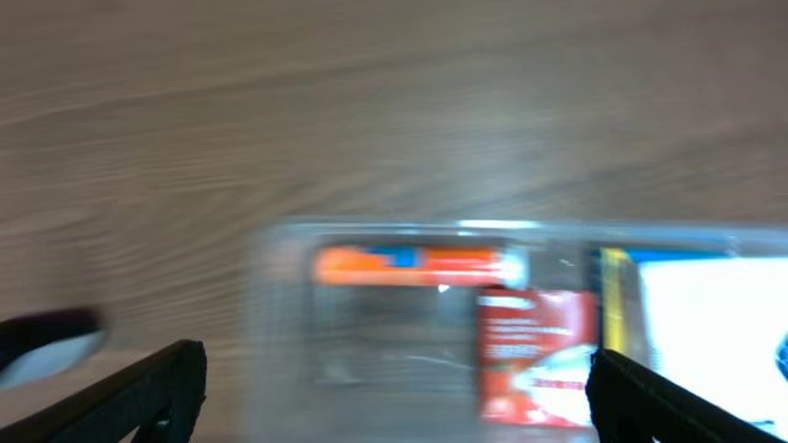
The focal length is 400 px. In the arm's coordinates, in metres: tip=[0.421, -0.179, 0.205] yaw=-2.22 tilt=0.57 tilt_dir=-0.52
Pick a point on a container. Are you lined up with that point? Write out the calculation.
Container: at (362, 373)
Spot straight below the gripper: (416, 297)
Gap right in the image ≈ -0.040 m
Gap up in the image ≈ -0.058 m
Image right, in the arm's axes = (cos(yaw), sin(yaw)) = (cos(-2.22), sin(-2.22)) = (-0.605, -0.797)
Image up, in the arm's axes = (-sin(yaw), cos(yaw)) = (0.797, -0.605)
Move = gap right × image right + gap up × image up = -0.040 × (-0.605, -0.797) + (-0.058) × (0.797, -0.605) = (-0.022, 0.067) m
Goal = tip + move = (0.421, -0.179) + (-0.022, 0.067) = (0.399, -0.112) m
Distance to move = √((-0.022)² + 0.067²) = 0.071 m
Lined up (within 0.02 m)? 0.071 ≥ 0.02, so no
